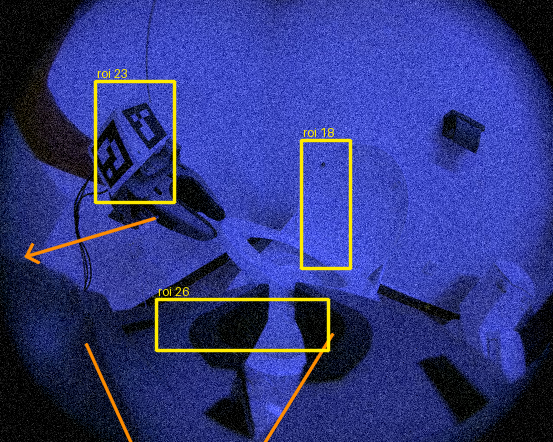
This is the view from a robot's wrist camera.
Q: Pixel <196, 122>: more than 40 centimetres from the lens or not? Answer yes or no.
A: yes
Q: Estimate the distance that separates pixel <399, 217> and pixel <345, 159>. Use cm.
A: 24.4
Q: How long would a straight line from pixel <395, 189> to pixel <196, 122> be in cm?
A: 85.0
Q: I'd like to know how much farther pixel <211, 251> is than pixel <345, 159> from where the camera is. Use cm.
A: 40.7
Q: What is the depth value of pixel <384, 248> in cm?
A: 32.2
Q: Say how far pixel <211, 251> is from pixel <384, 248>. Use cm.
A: 89.9
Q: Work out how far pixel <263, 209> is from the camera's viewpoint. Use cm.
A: 113.1
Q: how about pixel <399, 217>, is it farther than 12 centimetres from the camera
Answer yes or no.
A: yes
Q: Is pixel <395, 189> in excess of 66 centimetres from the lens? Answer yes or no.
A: no
